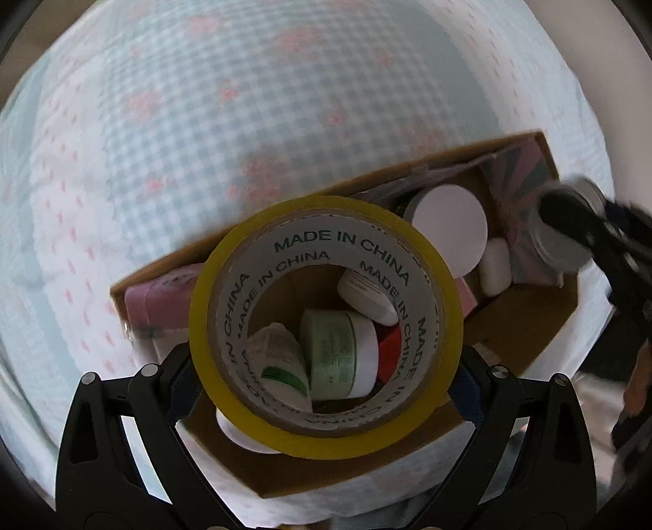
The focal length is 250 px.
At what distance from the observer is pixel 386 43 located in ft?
0.55

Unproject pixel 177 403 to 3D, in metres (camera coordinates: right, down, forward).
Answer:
(-0.050, 0.051, 0.062)

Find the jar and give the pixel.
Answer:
(571, 241)

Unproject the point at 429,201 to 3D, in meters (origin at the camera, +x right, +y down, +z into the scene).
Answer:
(0.062, -0.031, 0.139)

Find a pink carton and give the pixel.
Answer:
(151, 302)

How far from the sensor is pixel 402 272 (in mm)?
84

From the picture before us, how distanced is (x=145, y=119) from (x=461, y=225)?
25.2cm

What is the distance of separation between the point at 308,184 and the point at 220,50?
0.15 metres

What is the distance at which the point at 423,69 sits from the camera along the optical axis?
0.17 m

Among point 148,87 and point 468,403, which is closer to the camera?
point 468,403

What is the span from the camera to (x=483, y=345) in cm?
16.6

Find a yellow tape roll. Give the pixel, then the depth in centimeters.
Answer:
[326,432], 6.1 centimeters

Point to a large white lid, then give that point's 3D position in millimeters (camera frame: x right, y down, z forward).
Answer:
(448, 232), at (76, -12, 141)

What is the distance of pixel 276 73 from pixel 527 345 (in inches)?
11.49

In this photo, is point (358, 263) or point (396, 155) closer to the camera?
point (358, 263)

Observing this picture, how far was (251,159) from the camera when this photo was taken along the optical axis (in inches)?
6.37

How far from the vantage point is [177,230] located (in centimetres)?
15.7

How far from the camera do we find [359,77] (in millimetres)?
168

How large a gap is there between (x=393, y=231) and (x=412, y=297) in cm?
2.4

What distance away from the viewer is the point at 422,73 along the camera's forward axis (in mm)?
174

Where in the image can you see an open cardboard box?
(542, 326)

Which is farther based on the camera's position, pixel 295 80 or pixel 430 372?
pixel 295 80
